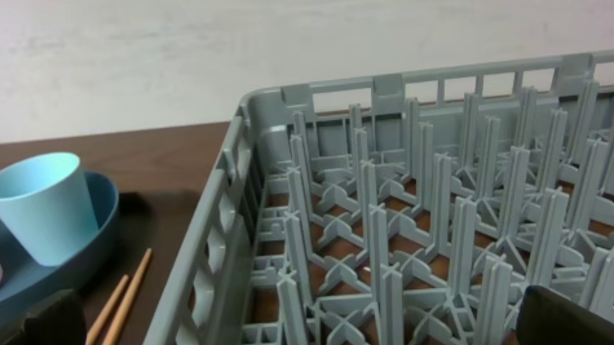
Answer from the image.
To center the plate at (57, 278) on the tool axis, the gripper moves 0.194 meters left and 0.139 meters down.
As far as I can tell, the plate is 0.323 meters from the camera.
